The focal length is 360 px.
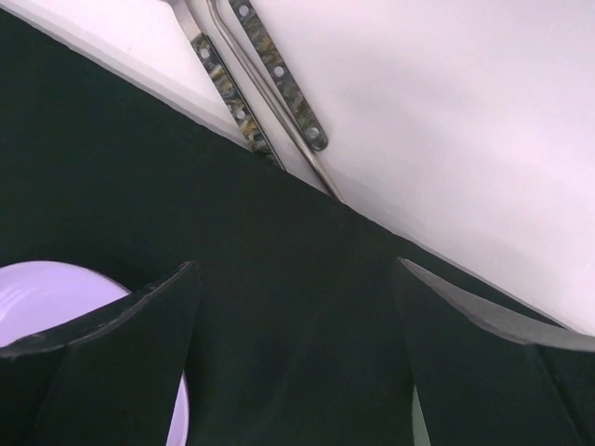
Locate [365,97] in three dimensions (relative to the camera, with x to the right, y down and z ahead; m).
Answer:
(0.044, -0.086, 0.237)

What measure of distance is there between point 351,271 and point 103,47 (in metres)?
0.236

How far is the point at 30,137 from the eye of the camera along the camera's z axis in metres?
0.265

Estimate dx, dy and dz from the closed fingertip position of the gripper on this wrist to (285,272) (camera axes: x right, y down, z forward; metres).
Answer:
(-0.007, 0.013, 0.100)

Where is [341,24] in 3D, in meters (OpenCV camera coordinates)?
(0.028, -0.133, 0.235)

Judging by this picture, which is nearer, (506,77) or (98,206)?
(506,77)

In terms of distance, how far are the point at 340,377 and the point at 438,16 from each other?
24.6 cm

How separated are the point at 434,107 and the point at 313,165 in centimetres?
8.6

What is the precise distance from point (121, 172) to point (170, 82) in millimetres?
73

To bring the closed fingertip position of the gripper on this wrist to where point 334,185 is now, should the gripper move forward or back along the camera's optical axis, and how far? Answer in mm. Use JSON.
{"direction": "forward", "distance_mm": 92}

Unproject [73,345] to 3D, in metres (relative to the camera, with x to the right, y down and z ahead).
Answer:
(-0.044, 0.023, 0.070)

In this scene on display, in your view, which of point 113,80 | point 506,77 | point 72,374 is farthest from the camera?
point 113,80

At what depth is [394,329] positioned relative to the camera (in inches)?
9.57

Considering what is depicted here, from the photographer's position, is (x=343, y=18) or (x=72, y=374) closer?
(x=72, y=374)

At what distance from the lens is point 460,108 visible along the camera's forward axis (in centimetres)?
23.0

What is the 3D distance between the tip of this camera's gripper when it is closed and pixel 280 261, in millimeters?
100

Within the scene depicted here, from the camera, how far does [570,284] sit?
0.231 m

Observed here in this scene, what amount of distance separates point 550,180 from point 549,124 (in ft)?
0.116

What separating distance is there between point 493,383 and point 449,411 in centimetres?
2.8

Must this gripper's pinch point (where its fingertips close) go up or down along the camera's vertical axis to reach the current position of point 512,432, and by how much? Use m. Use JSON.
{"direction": "down", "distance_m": 0.023}

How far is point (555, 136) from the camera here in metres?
0.225

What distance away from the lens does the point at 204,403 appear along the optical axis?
0.266 m

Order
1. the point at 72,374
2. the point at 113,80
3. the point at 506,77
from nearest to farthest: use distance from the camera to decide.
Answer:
1. the point at 72,374
2. the point at 506,77
3. the point at 113,80

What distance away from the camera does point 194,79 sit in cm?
24.9

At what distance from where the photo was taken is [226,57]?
24.2cm

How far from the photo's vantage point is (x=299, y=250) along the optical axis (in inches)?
9.69
